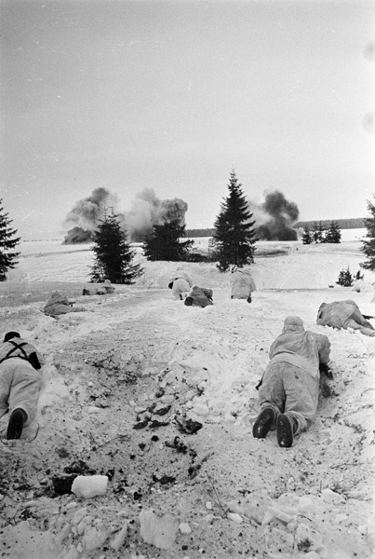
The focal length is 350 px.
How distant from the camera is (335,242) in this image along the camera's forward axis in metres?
25.3

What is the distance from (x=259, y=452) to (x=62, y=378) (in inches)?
96.2

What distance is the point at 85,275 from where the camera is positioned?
1633 centimetres

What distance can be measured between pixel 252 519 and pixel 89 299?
26.6ft

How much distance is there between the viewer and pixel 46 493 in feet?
8.00

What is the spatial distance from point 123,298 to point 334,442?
729cm

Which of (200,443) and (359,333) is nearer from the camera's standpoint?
(200,443)

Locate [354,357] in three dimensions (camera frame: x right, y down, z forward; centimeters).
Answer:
(199, 93, 421)

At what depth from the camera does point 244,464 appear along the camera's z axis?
8.66 ft

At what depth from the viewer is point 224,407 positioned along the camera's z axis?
12.1 ft

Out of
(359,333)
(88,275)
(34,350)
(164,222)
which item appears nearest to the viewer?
(34,350)

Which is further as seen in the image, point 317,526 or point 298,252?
point 298,252

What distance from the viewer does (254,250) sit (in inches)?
827

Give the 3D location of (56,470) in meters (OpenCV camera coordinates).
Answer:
(-1.04, 1.51, 2.78)

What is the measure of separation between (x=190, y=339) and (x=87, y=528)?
10.5 ft

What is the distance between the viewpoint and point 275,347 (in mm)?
4016

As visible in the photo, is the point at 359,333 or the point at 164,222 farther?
the point at 164,222

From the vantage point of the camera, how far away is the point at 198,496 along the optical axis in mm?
2268

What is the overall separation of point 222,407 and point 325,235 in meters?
25.4

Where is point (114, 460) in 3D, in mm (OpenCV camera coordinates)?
(-608, 1517, 2947)

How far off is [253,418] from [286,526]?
1.36 m

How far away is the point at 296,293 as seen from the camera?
10.5 metres

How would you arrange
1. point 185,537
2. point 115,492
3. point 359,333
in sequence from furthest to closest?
1. point 359,333
2. point 115,492
3. point 185,537
